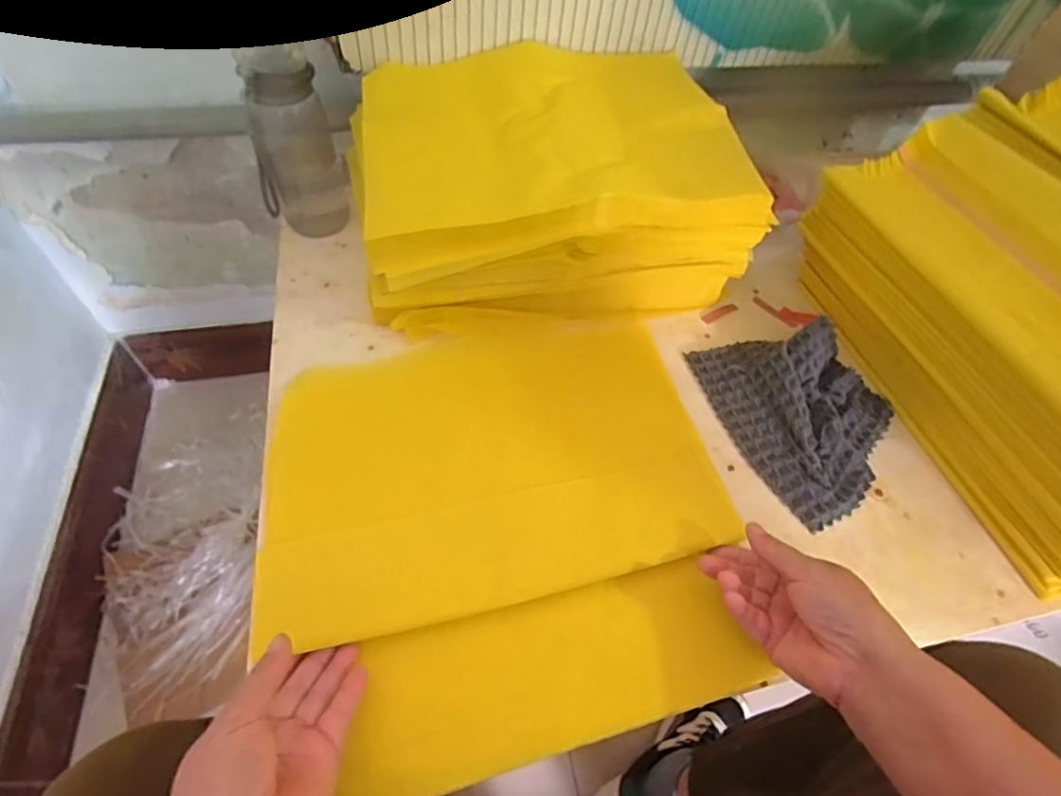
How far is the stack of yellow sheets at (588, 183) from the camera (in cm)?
55.9
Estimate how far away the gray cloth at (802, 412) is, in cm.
48.5
